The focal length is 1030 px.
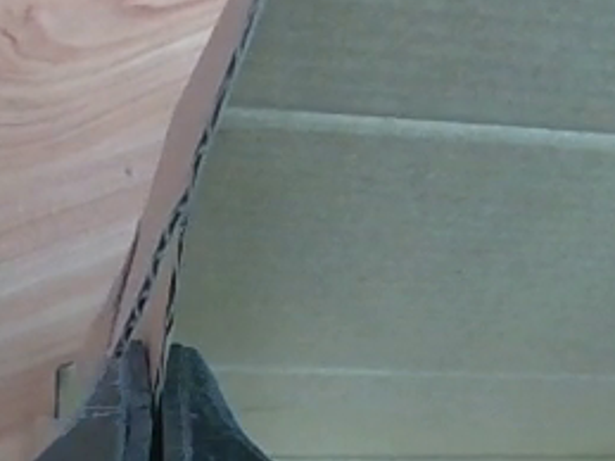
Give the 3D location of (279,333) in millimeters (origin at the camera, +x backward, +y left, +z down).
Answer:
(-186, 6, 19)

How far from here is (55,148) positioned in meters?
0.26

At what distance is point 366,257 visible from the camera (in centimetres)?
16.4

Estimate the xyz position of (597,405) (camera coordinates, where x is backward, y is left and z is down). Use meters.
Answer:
(-0.241, -0.064, 0.039)

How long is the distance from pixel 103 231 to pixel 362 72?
0.492ft

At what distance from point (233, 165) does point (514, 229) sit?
5.0 centimetres

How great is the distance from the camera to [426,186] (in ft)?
0.48

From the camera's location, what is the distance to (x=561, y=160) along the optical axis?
146mm

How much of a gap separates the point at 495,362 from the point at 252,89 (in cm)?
10.9

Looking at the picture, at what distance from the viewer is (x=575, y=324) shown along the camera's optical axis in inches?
7.82

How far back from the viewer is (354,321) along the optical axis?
0.19 metres

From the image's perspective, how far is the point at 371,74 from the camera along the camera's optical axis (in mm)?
123

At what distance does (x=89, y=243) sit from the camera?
0.26m

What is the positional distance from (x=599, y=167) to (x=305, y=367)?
0.08 m

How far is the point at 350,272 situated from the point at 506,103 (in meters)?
0.05

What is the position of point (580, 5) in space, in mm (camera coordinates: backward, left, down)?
(-117, -29, -24)

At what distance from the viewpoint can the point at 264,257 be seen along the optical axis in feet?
0.52

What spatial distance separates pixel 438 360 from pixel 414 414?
3.2 centimetres
